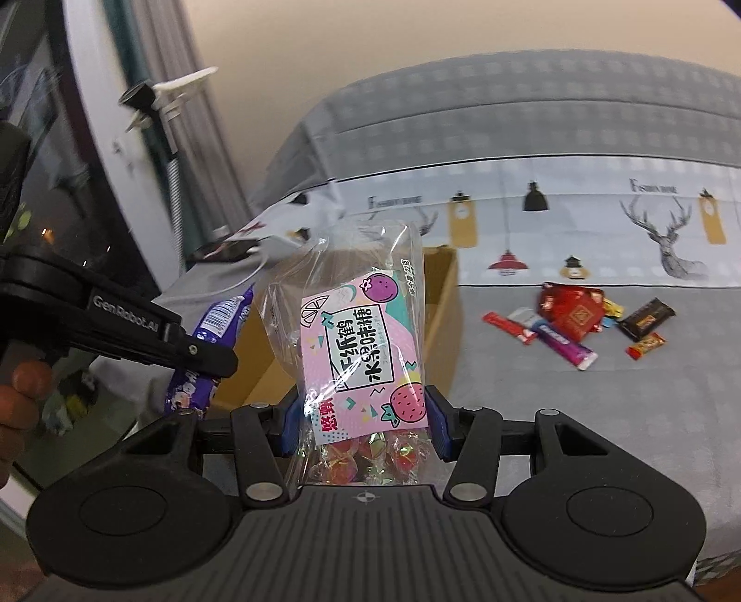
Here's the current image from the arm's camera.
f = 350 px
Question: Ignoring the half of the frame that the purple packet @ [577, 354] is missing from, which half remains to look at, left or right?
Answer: right

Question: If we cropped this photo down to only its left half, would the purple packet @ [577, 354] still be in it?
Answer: no

